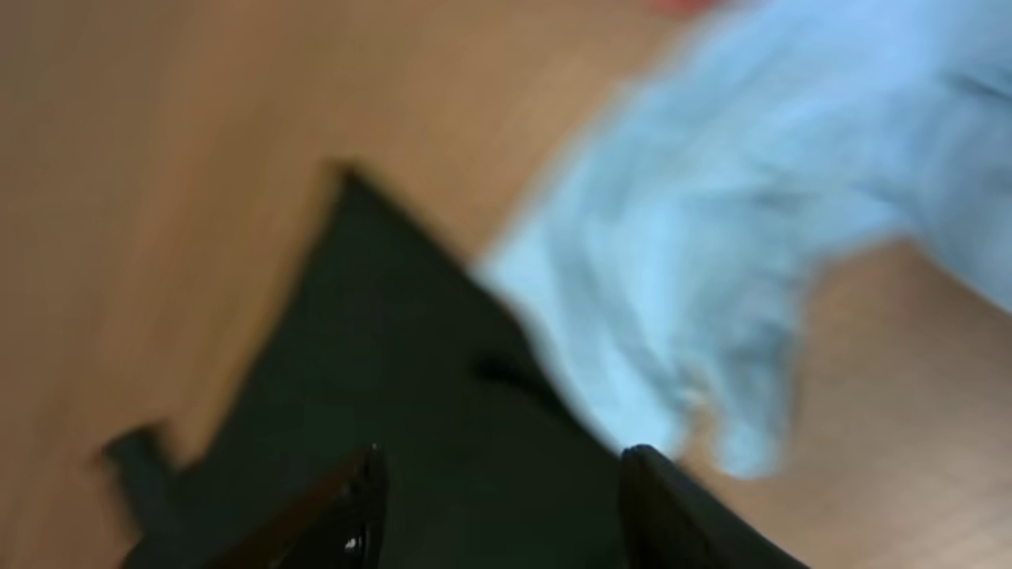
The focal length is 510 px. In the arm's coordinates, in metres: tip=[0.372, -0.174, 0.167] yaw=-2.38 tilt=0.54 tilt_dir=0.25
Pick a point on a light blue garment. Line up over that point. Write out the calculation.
Light blue garment: pixel (802, 147)
Where the gripper would land: (667, 305)
Error right in the image ≈ 0.047 m
Error up in the image ≈ 0.068 m
Image right, in the arm's axes = (cos(yaw), sin(yaw)) = (cos(-2.38), sin(-2.38)) = (-0.724, -0.690)
Image up, in the arm's axes = (-sin(yaw), cos(yaw)) = (0.690, -0.724)
Move = error right × image right + error up × image up = 0.047 × (-0.724, -0.690) + 0.068 × (0.690, -0.724) = (0.013, -0.082) m
Target = tip + move = (0.372, -0.174) + (0.013, -0.082) = (0.385, -0.256) m
Distance to move = √(0.013² + (-0.082)²) = 0.083 m
Lined up already (within 0.02 m)? 0.083 ≥ 0.02, so no
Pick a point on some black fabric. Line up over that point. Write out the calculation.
Black fabric: pixel (396, 369)
Where the gripper would land: (667, 305)
Error right in the image ≈ -0.179 m
Error up in the image ≈ -0.067 m
Image right, in the arm's axes = (cos(yaw), sin(yaw)) = (cos(-2.38), sin(-2.38)) = (-0.724, -0.690)
Image up, in the arm's axes = (-sin(yaw), cos(yaw)) = (0.690, -0.724)
Move = error right × image right + error up × image up = -0.179 × (-0.724, -0.690) + (-0.067) × (0.690, -0.724) = (0.083, 0.172) m
Target = tip + move = (0.372, -0.174) + (0.083, 0.172) = (0.455, -0.002) m
Distance to move = √(0.083² + 0.172²) = 0.191 m
Lined up already (within 0.02 m)? 0.191 ≥ 0.02, so no
